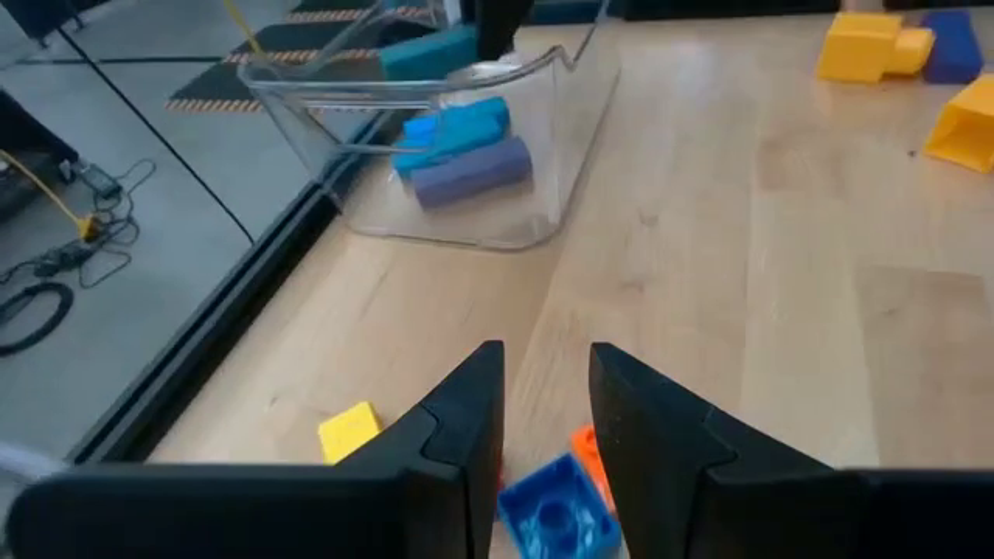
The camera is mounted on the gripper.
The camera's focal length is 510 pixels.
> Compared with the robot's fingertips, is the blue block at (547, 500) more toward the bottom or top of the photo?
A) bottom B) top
A
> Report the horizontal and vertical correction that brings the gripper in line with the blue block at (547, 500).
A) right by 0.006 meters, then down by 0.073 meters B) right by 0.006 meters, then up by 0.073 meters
A
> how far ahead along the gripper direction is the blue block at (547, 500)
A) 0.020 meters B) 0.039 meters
B
